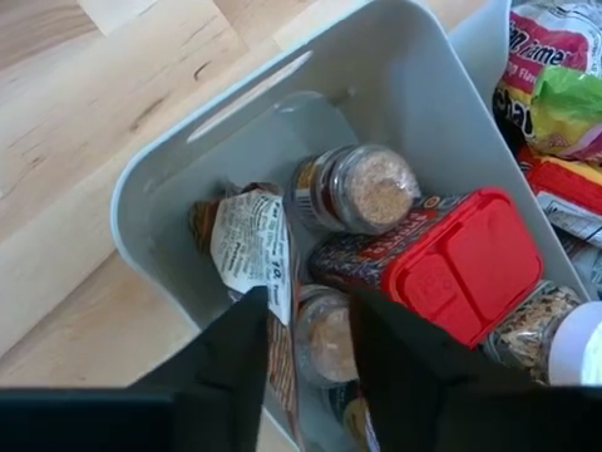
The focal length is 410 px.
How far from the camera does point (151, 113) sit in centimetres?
18.8

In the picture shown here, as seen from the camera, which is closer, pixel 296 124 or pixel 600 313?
pixel 600 313

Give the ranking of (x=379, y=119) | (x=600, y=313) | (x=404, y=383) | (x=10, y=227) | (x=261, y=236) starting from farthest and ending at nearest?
1. (x=379, y=119)
2. (x=10, y=227)
3. (x=600, y=313)
4. (x=261, y=236)
5. (x=404, y=383)

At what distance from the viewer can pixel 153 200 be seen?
18.5cm

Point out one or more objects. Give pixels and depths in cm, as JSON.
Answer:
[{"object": "red lid", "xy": [470, 263], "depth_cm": 15.2}]

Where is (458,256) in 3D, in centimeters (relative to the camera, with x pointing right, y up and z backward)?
(5.6, -1.1, -15.0)

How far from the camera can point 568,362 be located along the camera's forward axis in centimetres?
14.3

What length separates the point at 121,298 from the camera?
18.3 cm

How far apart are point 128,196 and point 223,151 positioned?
0.082 m

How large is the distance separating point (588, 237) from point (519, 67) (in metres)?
0.084

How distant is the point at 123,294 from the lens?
184 millimetres

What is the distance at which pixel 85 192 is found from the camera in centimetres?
17.8

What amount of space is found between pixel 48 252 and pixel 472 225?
0.176m

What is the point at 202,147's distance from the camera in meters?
0.183

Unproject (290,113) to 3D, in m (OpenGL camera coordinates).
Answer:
(-0.006, 0.057, -0.208)

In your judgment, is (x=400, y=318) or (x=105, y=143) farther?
(x=105, y=143)

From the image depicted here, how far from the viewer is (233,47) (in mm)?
203

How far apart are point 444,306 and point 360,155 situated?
2.58 inches
